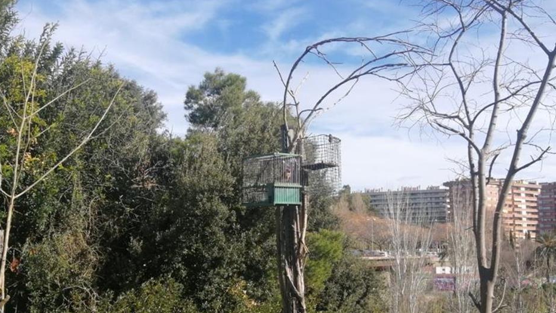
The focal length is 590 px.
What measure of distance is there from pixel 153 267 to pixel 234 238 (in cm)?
119

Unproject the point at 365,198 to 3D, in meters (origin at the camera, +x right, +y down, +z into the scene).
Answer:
(4.13, 1.97, 27.58)

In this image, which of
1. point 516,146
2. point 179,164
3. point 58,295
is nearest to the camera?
point 516,146

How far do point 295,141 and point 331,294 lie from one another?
6.39 meters

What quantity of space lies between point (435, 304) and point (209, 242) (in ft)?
19.1

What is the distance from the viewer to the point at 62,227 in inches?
305

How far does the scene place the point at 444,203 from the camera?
59.5ft

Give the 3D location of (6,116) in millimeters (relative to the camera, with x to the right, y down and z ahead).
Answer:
(-3192, -471, 7053)

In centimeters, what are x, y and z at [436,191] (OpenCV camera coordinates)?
(542, 119, 1998)

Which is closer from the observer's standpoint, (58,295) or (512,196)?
(58,295)

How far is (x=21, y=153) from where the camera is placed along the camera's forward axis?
7018 mm

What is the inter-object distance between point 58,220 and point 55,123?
2286 millimetres

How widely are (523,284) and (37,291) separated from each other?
11754mm

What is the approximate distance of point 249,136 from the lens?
9120 millimetres

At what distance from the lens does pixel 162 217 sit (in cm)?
836

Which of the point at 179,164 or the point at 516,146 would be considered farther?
the point at 179,164

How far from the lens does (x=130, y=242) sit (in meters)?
8.22

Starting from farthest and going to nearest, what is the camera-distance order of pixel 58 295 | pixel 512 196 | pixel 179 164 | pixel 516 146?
pixel 512 196, pixel 179 164, pixel 58 295, pixel 516 146

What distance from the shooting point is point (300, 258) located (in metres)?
3.97

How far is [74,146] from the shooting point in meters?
7.79

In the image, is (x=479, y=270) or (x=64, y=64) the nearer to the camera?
(x=479, y=270)

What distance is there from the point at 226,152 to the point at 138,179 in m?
1.37

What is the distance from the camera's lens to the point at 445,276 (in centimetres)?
1750
